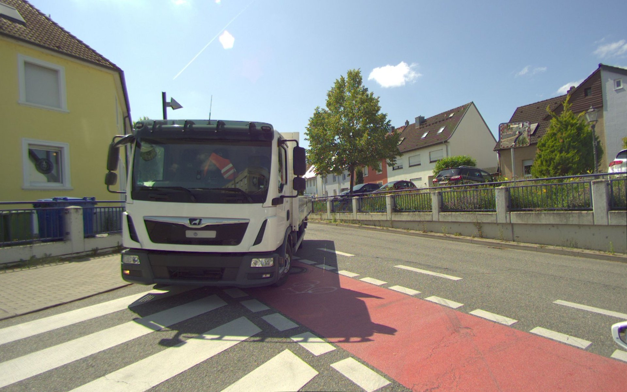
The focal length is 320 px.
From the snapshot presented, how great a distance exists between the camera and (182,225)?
459 cm

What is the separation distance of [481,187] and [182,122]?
39.5 feet

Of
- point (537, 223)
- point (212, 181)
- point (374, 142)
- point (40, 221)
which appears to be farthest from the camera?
point (374, 142)

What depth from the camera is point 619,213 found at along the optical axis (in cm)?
836

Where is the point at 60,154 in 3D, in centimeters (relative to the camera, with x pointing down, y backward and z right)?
(-171, -1301, -1031)

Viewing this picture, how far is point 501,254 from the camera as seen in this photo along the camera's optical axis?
848 centimetres

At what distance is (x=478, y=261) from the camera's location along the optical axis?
755 centimetres

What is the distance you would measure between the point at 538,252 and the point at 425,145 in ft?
110

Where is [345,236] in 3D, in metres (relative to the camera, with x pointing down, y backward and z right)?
(1.36, -11.90, 1.10)

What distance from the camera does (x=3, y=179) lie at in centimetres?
1136

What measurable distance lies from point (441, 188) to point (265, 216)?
9.92 metres

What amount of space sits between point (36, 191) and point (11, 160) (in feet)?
4.17

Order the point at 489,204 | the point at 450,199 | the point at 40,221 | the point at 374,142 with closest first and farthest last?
the point at 40,221
the point at 489,204
the point at 450,199
the point at 374,142

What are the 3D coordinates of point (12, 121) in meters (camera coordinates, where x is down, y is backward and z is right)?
(-2.69, -11.65, -10.99)

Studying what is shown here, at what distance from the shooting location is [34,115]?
12226 millimetres

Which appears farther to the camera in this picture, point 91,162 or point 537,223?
point 91,162

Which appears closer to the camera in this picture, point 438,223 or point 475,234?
point 475,234

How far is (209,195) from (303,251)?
4.38m

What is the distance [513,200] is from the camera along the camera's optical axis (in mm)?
10774

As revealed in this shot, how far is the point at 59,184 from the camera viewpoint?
1276cm

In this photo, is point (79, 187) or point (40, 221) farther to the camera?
point (79, 187)

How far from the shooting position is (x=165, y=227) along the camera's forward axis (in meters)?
4.59

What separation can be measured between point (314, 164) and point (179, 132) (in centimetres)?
1946
